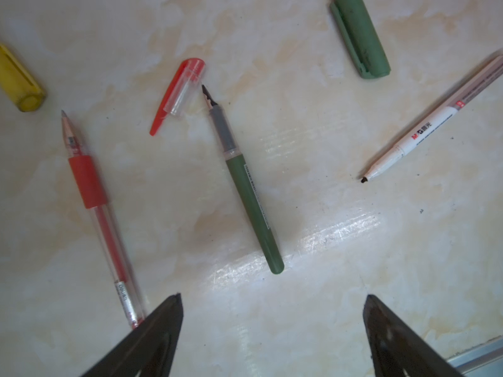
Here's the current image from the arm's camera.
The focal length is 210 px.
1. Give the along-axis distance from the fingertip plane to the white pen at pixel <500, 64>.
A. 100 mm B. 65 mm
A
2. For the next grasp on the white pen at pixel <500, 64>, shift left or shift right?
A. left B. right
B
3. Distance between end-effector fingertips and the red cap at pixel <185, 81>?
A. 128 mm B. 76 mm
A
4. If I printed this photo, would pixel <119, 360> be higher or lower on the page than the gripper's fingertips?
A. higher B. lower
B
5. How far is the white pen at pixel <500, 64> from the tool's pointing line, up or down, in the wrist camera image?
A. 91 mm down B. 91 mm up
B
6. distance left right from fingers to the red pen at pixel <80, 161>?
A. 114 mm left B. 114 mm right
A
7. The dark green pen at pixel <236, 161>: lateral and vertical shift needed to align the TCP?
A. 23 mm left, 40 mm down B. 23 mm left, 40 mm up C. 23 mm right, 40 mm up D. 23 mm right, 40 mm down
B
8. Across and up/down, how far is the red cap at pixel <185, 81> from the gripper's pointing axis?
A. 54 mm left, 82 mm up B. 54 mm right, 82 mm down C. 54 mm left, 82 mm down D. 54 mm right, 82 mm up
A
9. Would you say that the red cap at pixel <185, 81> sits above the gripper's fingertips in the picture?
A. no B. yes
B
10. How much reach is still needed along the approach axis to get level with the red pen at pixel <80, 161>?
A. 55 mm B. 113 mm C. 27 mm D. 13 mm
A
